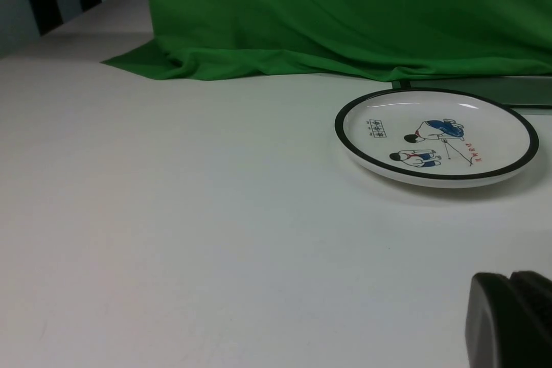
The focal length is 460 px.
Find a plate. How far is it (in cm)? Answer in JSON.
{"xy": [435, 137], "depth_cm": 46.2}
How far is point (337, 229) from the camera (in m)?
0.354
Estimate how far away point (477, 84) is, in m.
0.585
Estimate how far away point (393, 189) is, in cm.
39.7
